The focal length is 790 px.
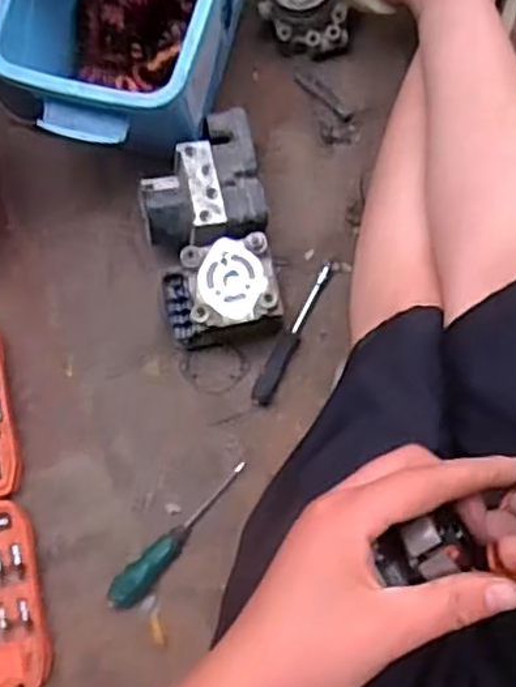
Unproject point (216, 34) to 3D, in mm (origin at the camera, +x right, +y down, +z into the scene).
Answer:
(-39, -298, 806)

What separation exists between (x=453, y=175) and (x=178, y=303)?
311mm

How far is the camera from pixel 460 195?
2.027 ft

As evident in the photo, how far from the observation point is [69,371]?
85.2cm

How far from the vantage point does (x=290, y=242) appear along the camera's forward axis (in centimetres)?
84.8

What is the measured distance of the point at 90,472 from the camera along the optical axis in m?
0.83

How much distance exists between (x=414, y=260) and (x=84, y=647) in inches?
20.02

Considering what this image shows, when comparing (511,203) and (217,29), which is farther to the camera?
(217,29)

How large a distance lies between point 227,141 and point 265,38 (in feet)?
0.56

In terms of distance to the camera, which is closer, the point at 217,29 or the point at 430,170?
the point at 430,170

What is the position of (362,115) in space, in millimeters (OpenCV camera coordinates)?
(111, -238, 850)

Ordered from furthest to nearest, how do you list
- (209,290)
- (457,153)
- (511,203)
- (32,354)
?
(32,354)
(209,290)
(457,153)
(511,203)

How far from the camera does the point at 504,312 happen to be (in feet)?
1.69

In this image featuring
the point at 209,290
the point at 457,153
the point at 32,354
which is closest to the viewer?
the point at 457,153

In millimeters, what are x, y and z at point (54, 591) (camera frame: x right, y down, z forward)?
(-209, 254, 806)

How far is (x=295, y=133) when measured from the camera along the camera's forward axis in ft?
2.84

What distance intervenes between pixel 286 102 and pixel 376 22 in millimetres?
127

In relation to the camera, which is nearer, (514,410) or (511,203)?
(514,410)

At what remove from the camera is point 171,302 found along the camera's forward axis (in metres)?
0.81

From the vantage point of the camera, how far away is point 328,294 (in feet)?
2.68

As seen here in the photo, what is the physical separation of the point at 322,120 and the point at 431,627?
0.66m

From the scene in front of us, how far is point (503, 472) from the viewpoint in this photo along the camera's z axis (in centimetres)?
31.5

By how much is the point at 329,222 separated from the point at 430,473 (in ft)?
1.84
